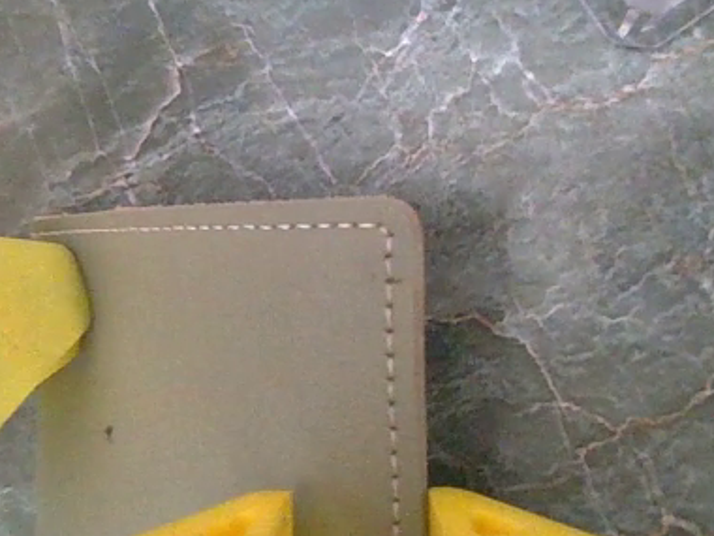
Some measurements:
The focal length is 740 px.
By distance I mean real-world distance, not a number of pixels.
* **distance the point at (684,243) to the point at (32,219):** 11.7 centimeters.
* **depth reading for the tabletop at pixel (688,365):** 9.5 centimeters.
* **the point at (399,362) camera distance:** 9.4 centimeters.
